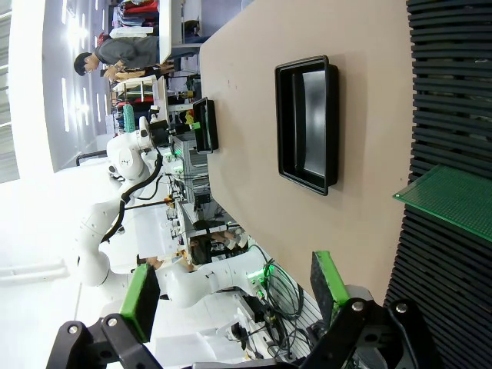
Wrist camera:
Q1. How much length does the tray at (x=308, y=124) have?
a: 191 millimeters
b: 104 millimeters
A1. a

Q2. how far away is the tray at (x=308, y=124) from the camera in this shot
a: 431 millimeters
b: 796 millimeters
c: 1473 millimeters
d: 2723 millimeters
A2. a

